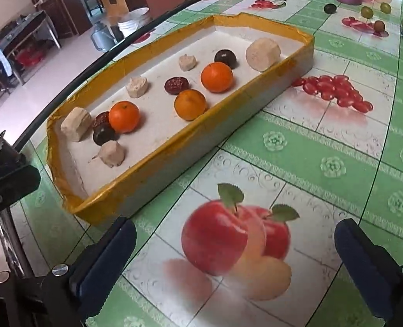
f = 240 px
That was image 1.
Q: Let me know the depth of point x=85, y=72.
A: 36.9 cm
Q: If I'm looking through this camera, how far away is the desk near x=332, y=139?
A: 19.2 cm
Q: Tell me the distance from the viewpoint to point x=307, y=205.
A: 16.8 cm
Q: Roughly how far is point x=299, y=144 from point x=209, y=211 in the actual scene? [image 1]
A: 9.8 cm
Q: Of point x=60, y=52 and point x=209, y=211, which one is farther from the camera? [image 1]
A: point x=60, y=52
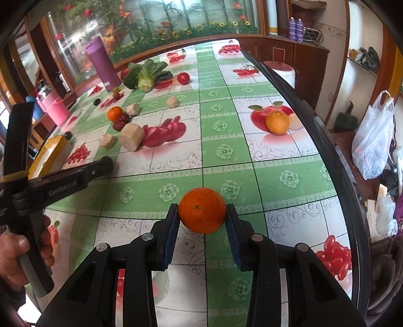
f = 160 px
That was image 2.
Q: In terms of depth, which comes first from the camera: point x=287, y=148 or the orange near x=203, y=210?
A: the orange near x=203, y=210
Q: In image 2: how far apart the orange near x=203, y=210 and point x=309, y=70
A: 150.1 cm
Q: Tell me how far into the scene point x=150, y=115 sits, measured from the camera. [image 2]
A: 26.8 cm
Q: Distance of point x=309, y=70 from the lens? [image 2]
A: 88.4 cm
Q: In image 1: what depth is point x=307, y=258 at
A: 14.6 cm
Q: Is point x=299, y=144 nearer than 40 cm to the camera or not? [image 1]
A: yep
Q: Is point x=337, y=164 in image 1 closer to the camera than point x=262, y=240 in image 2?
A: nope
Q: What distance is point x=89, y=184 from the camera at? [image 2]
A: 20.0 cm
